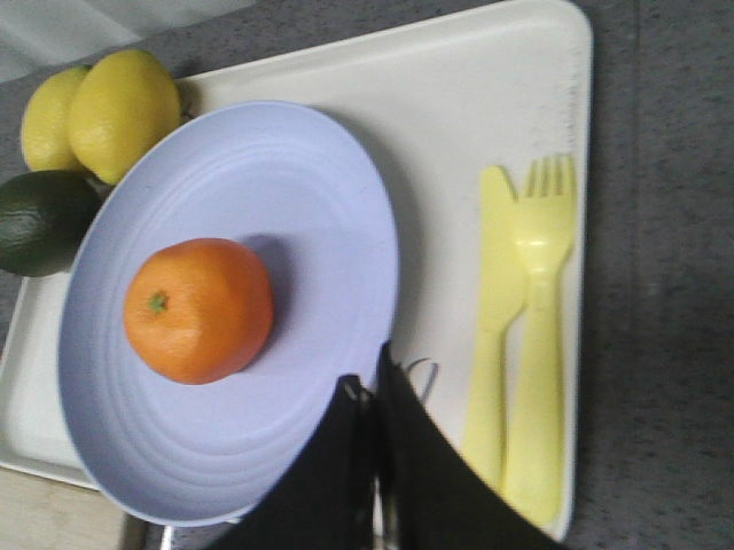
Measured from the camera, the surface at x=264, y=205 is 33.9 centimetres away.
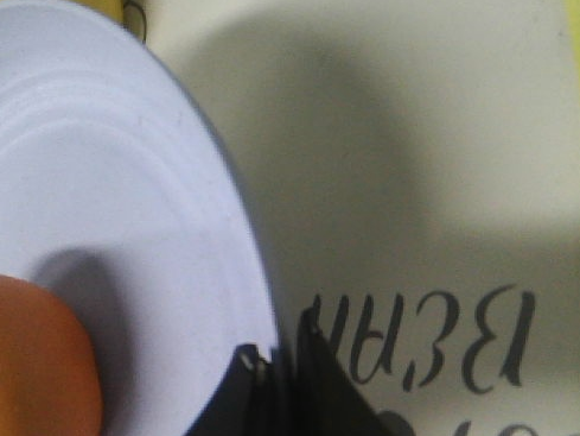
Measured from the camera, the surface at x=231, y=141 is 25.3 centimetres away.
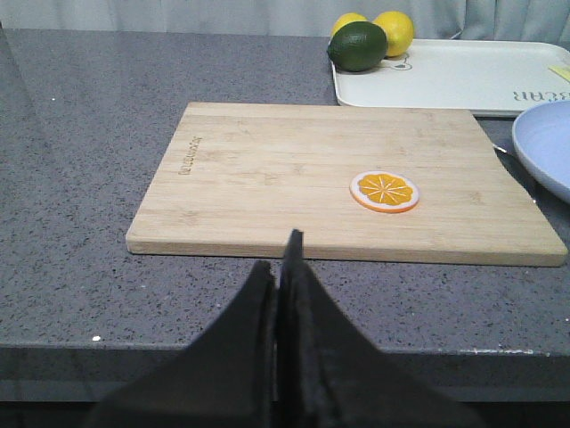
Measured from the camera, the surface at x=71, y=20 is 78.6 centimetres away.
